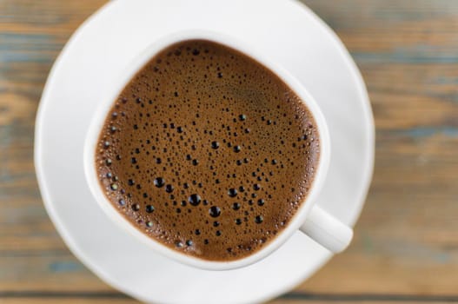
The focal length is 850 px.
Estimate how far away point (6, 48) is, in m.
0.352
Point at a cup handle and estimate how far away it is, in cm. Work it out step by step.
Pixel: (327, 230)
Endpoints: (307, 216), (348, 244)
Size in pixels = sqrt((348 - 307)^2 + (244 - 216)^2) = 50 px
Physical size: about 1.7 cm
Depth = focal length * physical size / size in pixels = 850 * 1.7 / 50 = 28.9 cm
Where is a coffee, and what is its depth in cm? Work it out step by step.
Pixel: (208, 151)
Endpoints: (117, 99), (300, 205)
Size in pixels = sqrt((300 - 117)^2 + (205 - 99)^2) = 211 px
Physical size: about 7.4 cm
Depth = focal length * physical size / size in pixels = 850 * 7.4 / 211 = 29.8 cm
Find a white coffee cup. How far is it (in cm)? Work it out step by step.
Pixel: (302, 215)
Endpoints: (104, 93), (352, 236)
Size in pixels = sqrt((352 - 104)^2 + (236 - 93)^2) = 286 px
Physical size: about 9.7 cm
Depth = focal length * physical size / size in pixels = 850 * 9.7 / 286 = 28.8 cm
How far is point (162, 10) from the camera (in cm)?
32.1
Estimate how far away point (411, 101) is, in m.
0.361
